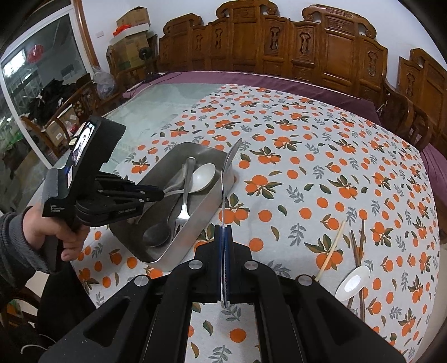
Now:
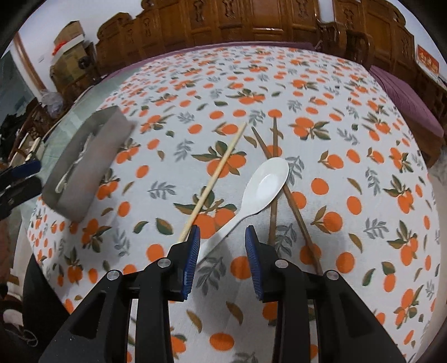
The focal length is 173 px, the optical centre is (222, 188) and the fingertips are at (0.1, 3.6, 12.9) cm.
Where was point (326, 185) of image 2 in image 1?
[380, 283]
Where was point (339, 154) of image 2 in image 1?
[392, 260]
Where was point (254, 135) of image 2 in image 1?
[349, 234]
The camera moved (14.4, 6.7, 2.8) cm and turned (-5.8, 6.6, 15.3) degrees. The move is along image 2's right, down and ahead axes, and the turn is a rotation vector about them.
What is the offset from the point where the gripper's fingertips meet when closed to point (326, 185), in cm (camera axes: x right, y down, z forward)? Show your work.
Same point in image 1: (380, 283)
Lens distortion: too large to triangulate
Depth ≈ 15.9 cm
Right of the camera ≈ 11.0 cm
Down from the camera ≈ -0.3 cm
From the fingertips = (right, down, depth) − fingertips = (11.0, -0.3, 15.9) − (0.1, 3.6, 12.9) = (10.9, -3.9, 3.0) cm
Between the fingers? no
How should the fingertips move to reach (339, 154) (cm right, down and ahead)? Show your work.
Same point in image 1: (392, 260)
Lens distortion: too large to triangulate
Depth ≈ 17.4 cm
Right of the camera ≈ 14.4 cm
Down from the camera ≈ -4.2 cm
From the fingertips = (right, down, depth) − fingertips = (14.4, -4.2, 17.4) − (0.1, 3.6, 12.9) = (14.3, -7.8, 4.5) cm
Between the fingers? no
